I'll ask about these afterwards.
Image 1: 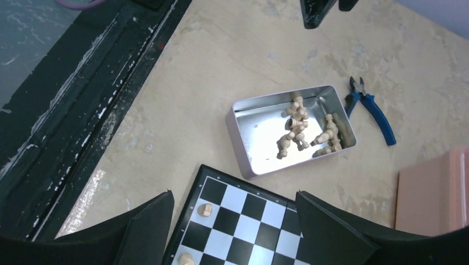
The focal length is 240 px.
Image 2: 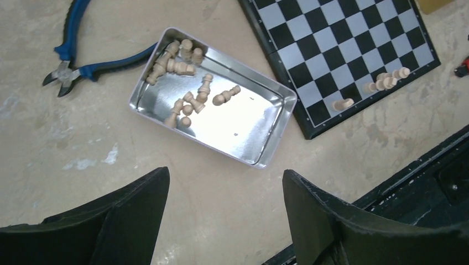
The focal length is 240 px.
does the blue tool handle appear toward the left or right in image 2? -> Left
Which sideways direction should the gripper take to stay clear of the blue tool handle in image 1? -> Left
